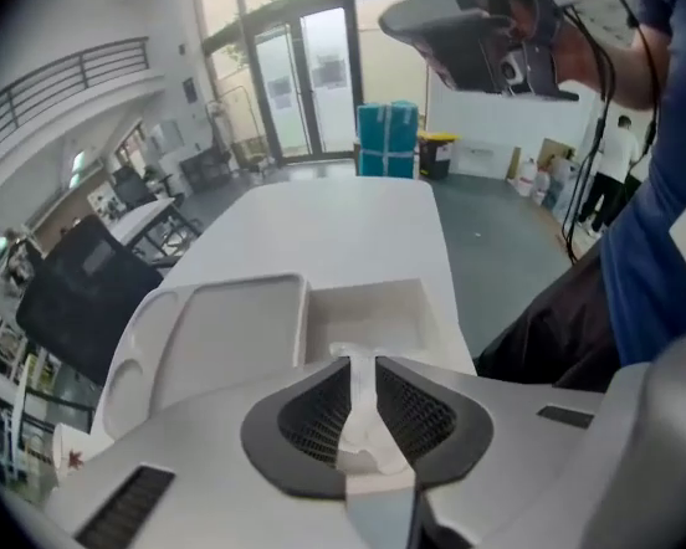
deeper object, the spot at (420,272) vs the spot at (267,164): spot at (267,164)
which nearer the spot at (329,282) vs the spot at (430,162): spot at (329,282)
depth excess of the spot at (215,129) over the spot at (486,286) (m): 1.39
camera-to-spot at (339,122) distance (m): 2.33
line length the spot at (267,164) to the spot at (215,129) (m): 1.11
